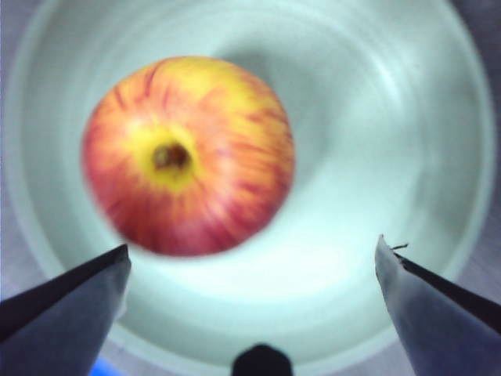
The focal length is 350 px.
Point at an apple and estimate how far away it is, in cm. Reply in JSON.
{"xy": [189, 144], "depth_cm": 9.9}
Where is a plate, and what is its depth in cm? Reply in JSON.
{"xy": [378, 80], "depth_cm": 14.9}
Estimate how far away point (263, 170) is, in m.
0.101
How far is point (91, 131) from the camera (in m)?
0.107
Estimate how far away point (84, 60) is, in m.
0.149
